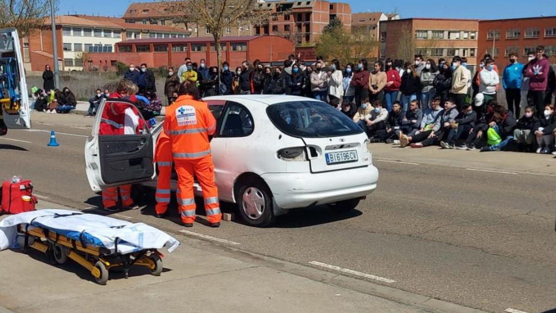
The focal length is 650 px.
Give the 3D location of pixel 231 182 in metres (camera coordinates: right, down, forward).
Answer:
(-0.58, 0.33, 8.26)

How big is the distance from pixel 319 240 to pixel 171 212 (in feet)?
8.24

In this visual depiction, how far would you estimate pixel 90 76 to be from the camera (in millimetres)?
47875

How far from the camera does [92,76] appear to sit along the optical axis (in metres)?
50.6

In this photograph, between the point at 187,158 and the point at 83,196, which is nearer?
the point at 187,158

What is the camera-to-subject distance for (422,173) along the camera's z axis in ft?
40.9

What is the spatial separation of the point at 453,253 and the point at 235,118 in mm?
3245

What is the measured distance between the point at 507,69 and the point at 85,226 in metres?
13.2

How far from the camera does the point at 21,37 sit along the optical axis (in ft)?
128

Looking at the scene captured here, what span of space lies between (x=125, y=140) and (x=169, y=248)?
112 inches

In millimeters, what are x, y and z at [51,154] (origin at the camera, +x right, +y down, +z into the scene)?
(-5341, -44, 15422)

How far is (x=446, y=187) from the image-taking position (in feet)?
35.7

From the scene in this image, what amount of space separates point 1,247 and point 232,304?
9.80 ft

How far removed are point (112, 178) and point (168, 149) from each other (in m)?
0.84

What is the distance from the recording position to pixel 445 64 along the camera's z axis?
17.4 metres

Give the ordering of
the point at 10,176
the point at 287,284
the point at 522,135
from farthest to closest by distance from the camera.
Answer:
the point at 522,135
the point at 10,176
the point at 287,284

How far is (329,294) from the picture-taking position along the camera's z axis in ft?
18.3

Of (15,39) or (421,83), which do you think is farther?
(421,83)

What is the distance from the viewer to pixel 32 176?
1235 centimetres

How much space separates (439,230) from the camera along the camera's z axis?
7941 millimetres

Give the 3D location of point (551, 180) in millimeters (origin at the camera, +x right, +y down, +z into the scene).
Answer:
(4790, 414, 11461)

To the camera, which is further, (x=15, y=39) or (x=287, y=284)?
(x=15, y=39)

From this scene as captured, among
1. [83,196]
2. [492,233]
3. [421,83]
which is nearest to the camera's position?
[492,233]
